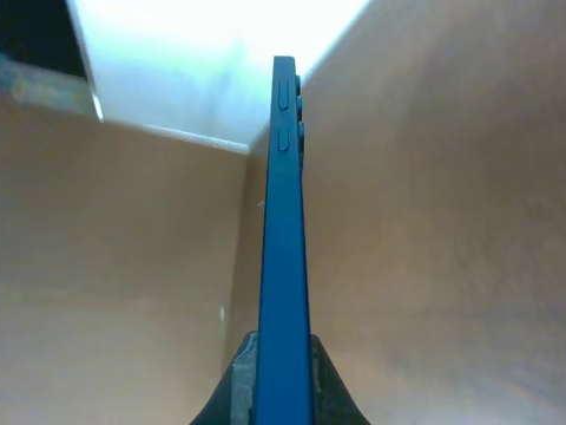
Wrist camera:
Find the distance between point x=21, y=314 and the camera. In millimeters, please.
794 mm
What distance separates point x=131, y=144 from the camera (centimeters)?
93.0 cm
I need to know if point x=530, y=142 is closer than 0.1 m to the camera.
No
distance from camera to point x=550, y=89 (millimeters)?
226 mm
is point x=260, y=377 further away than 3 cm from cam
Yes
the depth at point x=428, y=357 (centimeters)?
28.1 cm
